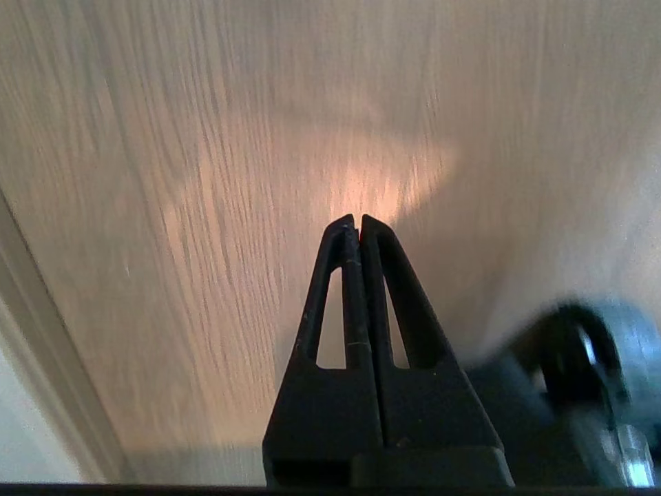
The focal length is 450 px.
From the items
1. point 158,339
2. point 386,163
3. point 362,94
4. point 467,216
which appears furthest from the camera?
point 158,339

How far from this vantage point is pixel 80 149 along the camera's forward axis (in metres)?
0.370

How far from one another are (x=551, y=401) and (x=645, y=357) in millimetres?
103

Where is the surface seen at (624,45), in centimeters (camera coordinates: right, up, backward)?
(23.6, 16.3, -36.9)

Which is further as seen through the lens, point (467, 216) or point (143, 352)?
point (143, 352)

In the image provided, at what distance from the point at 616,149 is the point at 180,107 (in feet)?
1.297

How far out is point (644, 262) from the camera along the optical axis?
521mm

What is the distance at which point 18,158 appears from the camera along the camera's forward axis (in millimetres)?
367

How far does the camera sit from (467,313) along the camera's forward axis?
21.50 inches

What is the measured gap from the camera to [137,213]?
0.415 metres

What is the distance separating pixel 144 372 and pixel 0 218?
0.252 metres

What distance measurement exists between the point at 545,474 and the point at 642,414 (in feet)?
0.349

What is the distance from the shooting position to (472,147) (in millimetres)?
414

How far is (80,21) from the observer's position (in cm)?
31.5

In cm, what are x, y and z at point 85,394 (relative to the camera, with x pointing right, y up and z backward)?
(-29.7, -17.7, -53.2)

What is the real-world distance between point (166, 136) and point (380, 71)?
18.4cm

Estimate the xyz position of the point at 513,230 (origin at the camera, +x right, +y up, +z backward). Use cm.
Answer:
(19.1, 1.8, -47.6)

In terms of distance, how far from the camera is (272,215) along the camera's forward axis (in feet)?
1.430

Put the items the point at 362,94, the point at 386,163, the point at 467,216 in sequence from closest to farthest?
the point at 362,94 → the point at 386,163 → the point at 467,216

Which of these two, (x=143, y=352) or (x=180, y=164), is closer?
(x=180, y=164)

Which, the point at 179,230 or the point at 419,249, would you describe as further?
the point at 419,249

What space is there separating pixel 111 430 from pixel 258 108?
49.7cm

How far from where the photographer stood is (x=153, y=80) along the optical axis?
1.137 feet
